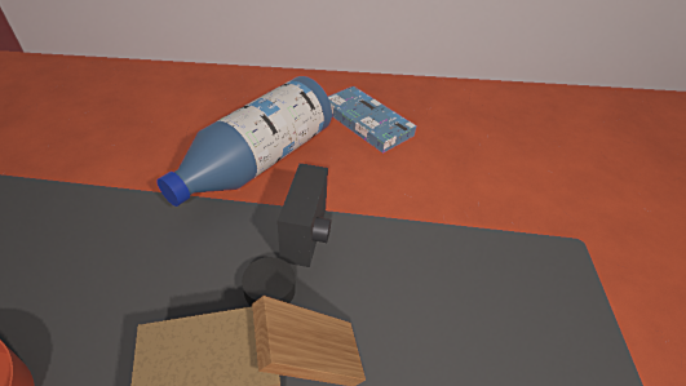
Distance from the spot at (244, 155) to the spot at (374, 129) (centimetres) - 16.9 centimeters
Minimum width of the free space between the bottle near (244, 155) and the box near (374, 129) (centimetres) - 3.3 centimeters
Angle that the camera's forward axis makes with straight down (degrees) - 45 deg
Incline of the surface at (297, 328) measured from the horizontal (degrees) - 43 deg
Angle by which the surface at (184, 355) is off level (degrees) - 0 deg
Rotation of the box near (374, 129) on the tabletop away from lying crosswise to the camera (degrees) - 49 deg
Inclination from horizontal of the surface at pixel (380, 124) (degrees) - 0 deg
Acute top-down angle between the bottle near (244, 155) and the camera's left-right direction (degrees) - 52 deg
